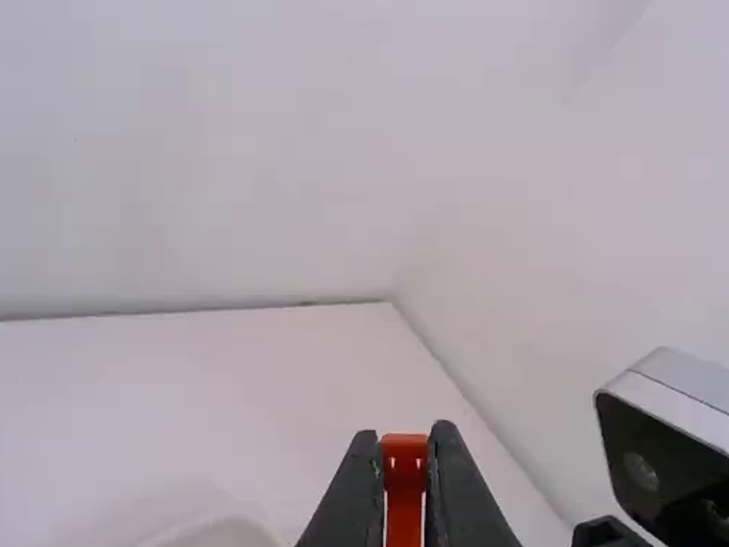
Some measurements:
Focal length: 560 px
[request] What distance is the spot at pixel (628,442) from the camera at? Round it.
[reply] Measured from the camera, the spot at pixel (628,442) is 14 centimetres away.
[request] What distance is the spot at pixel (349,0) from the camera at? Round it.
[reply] Measured from the camera, the spot at pixel (349,0) is 53 centimetres away.
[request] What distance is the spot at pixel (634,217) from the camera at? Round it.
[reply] Measured from the camera, the spot at pixel (634,217) is 84 centimetres away.
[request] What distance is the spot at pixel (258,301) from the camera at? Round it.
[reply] Measured from the camera, the spot at pixel (258,301) is 80 centimetres away.
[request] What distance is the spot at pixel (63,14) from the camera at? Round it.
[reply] Measured from the camera, the spot at pixel (63,14) is 39 centimetres away.
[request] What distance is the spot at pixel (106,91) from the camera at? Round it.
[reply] Measured from the camera, the spot at pixel (106,91) is 45 centimetres away.
